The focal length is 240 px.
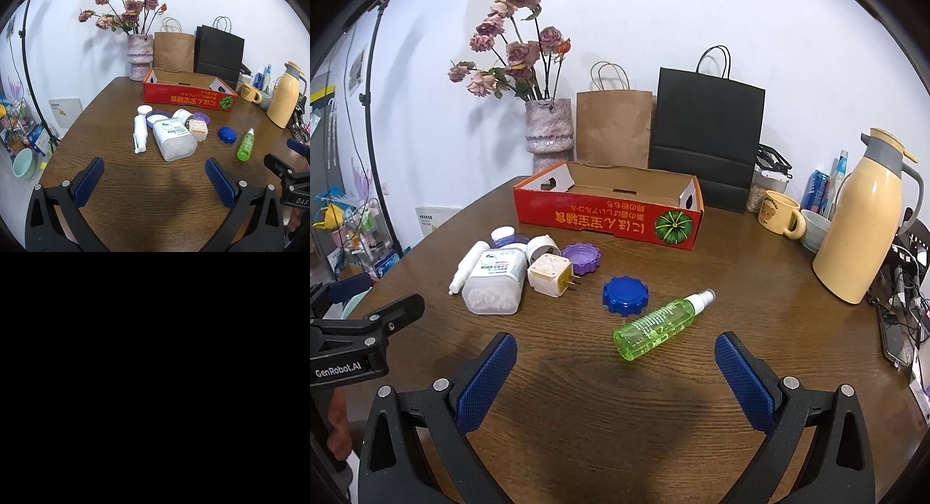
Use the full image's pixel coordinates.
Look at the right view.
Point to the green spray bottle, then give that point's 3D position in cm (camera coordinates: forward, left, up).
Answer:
[661,322], at (21.3, -4.2, -5.6)

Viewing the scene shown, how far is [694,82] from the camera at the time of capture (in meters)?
0.395

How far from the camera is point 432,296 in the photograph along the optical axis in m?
0.254

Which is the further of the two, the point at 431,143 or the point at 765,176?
the point at 431,143

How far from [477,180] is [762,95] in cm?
95.3

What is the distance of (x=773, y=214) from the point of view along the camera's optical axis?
0.444 m

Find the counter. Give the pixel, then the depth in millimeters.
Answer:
[605, 419], 164 millimeters

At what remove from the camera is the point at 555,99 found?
1.533ft

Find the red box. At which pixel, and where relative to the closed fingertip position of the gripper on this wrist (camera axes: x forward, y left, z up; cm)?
[607,219], offset (24.6, 1.6, 10.6)

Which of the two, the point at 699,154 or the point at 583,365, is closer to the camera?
the point at 583,365

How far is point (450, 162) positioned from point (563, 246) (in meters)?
0.796

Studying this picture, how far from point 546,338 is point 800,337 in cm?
30.7

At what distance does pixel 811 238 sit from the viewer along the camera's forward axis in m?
0.392

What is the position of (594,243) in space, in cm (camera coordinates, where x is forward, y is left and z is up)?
(37.6, 3.5, 3.1)

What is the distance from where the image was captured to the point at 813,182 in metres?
0.488

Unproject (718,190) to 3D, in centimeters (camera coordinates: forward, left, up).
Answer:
(51.6, -24.4, 17.4)

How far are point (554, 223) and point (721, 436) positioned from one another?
1.284ft

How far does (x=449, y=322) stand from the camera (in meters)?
0.225

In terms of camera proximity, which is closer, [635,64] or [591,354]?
[591,354]

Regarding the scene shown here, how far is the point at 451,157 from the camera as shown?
71.6 centimetres
